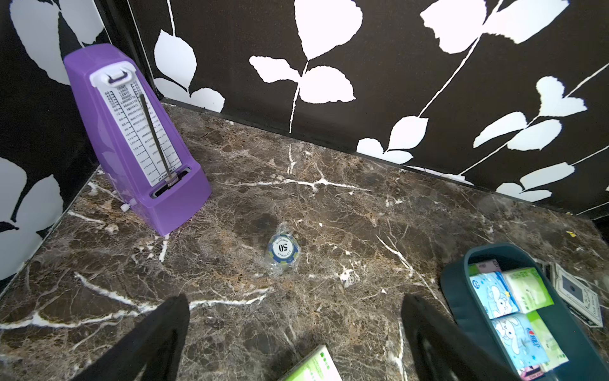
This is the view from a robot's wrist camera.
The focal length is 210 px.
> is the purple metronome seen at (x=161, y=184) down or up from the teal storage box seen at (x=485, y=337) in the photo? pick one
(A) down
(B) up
B
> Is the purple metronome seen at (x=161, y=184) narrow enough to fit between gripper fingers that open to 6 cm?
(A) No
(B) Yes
A
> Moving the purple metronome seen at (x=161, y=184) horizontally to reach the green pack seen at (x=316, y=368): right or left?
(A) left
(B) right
B
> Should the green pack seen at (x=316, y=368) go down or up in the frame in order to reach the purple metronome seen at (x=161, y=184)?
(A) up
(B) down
A
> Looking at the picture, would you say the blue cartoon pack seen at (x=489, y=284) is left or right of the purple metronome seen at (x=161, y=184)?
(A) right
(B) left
A
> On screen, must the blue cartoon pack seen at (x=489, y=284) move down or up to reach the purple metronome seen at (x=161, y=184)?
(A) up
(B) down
A
